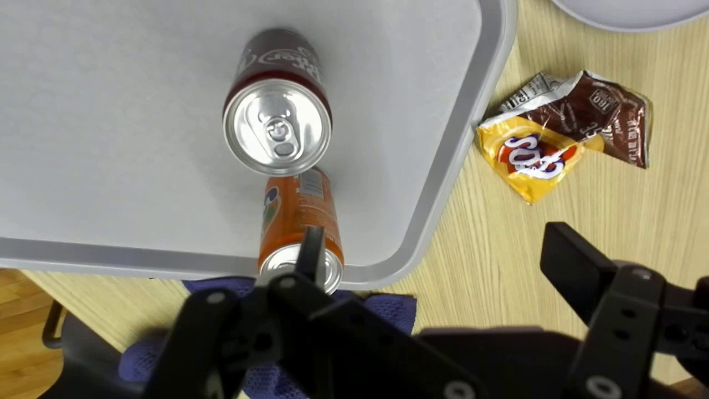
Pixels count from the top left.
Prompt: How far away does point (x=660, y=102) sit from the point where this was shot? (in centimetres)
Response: 36.0 cm.

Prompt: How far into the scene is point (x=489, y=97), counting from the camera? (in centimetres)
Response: 31.2 cm.

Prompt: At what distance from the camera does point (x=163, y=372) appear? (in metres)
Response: 0.079 m.

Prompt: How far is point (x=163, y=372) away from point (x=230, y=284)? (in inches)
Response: 11.9 in.

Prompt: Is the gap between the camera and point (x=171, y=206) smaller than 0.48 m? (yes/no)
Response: Yes.

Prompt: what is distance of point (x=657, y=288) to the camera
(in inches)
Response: 4.0 in.

